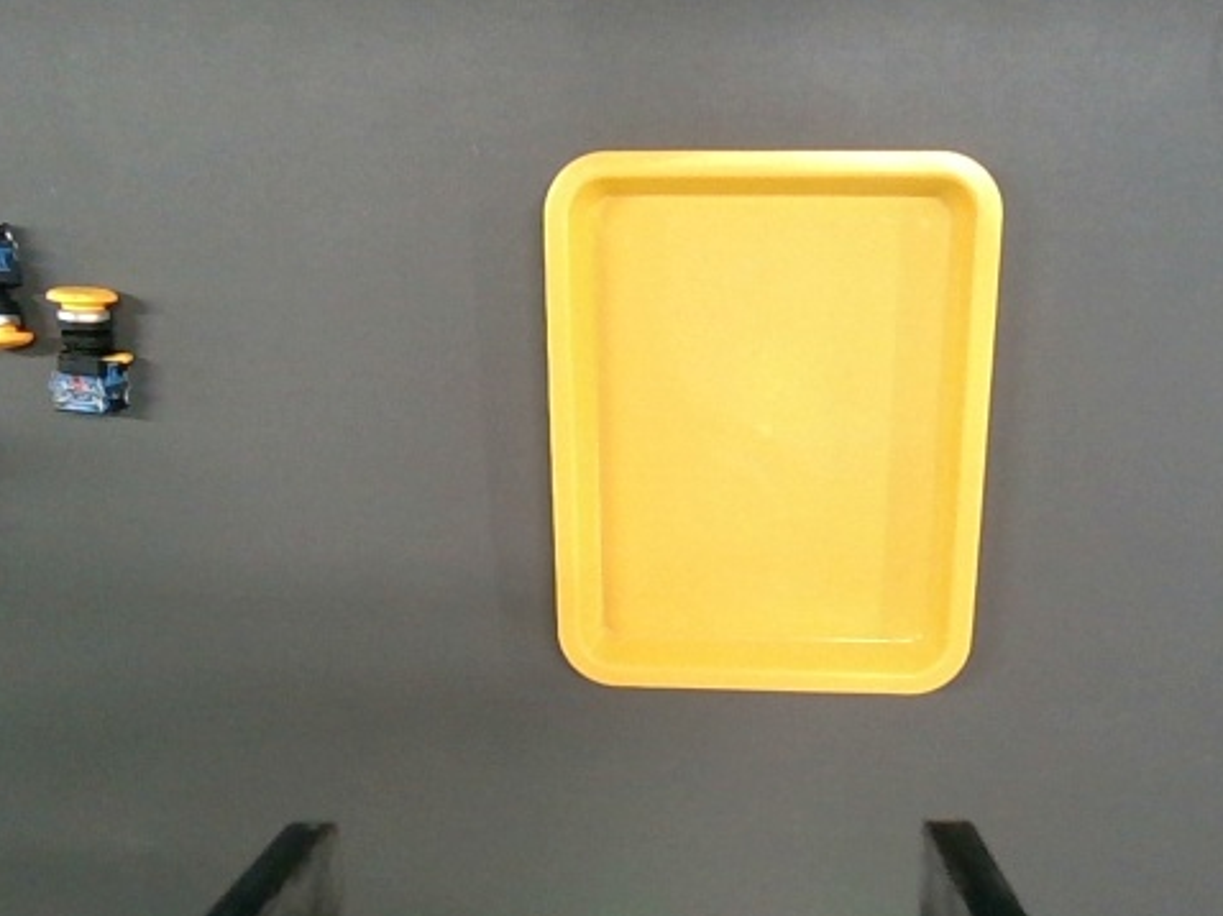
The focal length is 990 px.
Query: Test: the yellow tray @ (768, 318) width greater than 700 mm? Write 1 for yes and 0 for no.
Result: 0
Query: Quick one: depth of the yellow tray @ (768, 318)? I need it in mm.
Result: 613 mm
